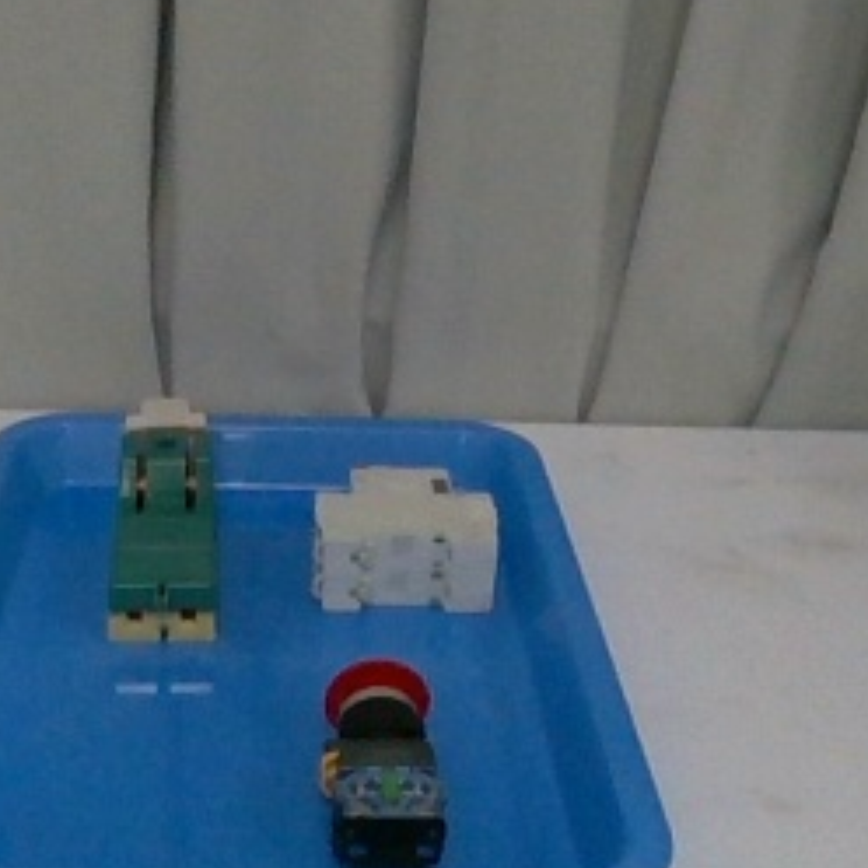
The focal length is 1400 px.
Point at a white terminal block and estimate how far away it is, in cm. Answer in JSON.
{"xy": [404, 537], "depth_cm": 57.9}
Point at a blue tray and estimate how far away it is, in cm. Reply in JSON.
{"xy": [54, 764], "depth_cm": 50.7}
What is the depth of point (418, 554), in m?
0.583
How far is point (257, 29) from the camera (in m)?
0.619
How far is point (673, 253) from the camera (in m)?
0.688
